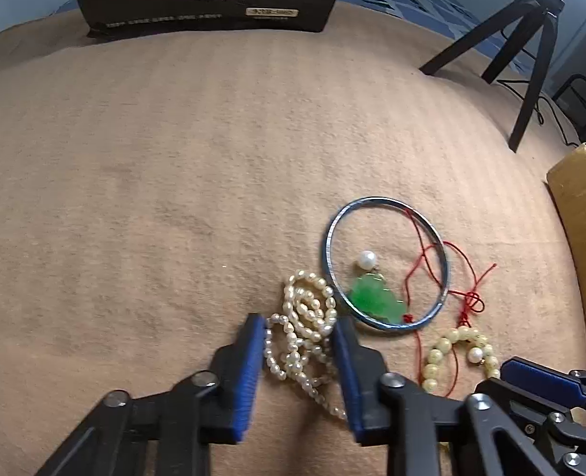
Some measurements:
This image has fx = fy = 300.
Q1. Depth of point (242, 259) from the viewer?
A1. 12.6 cm

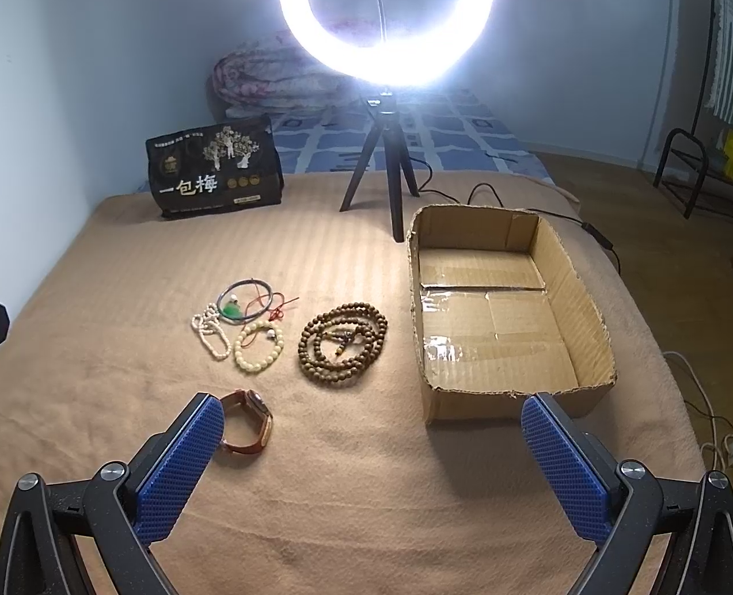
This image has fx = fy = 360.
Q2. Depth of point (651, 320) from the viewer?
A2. 75.9 cm

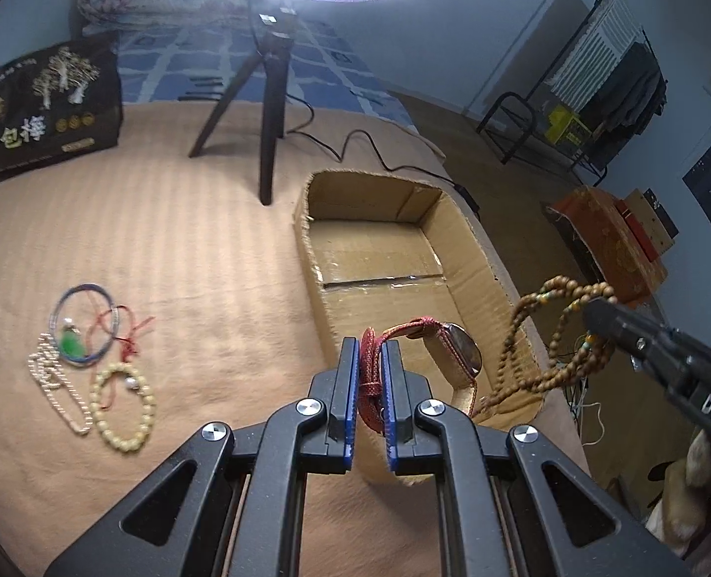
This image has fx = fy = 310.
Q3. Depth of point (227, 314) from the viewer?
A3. 23.1 cm

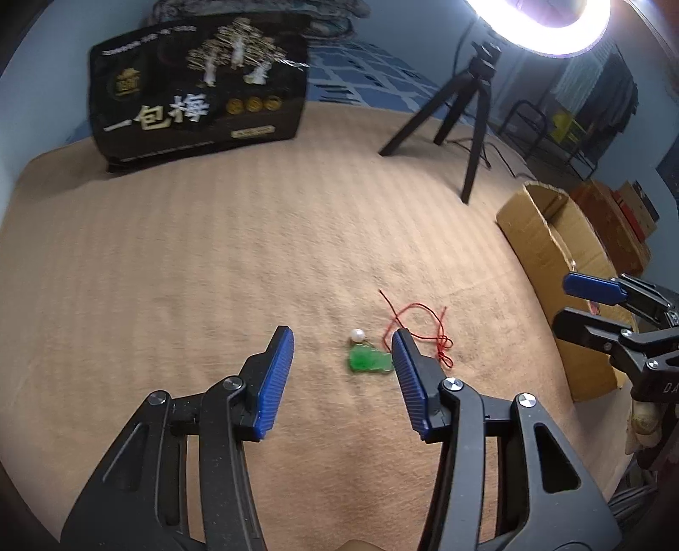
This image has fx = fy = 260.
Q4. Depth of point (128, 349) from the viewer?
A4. 12.5 cm

